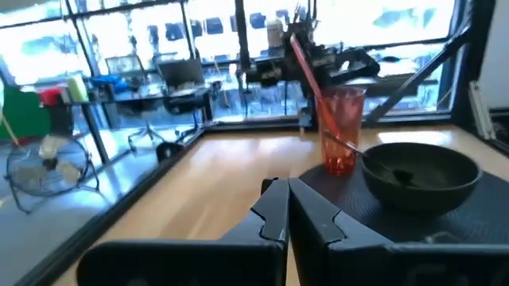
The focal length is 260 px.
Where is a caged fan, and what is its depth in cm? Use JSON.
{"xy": [50, 163], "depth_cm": 184.7}
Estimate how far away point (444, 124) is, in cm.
68.5
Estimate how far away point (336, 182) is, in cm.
47.9
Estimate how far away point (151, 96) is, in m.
1.92
